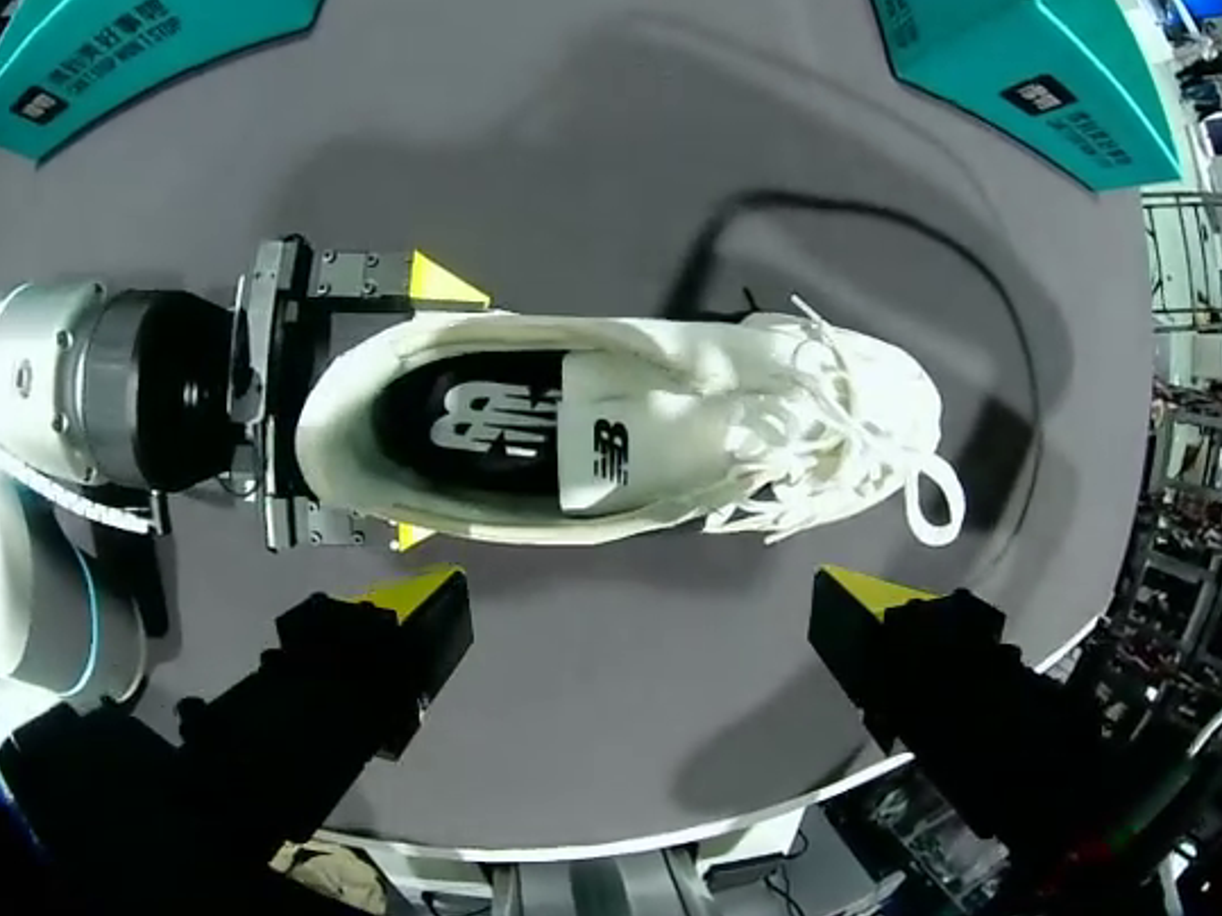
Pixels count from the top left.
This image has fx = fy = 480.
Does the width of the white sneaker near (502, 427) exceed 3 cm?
Yes
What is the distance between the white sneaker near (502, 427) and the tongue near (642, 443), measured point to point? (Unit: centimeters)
About 6.6 cm
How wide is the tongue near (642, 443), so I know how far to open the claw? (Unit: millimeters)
About 56 mm
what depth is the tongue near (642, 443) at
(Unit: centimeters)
About 15.7 cm
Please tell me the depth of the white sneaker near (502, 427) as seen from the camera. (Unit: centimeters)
About 19.0 cm
